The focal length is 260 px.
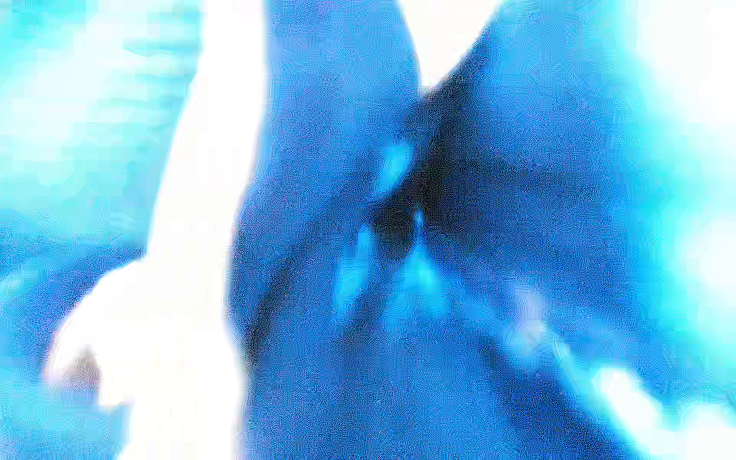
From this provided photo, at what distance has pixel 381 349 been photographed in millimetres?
67

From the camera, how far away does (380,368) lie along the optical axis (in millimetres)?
67

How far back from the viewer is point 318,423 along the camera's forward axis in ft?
0.217
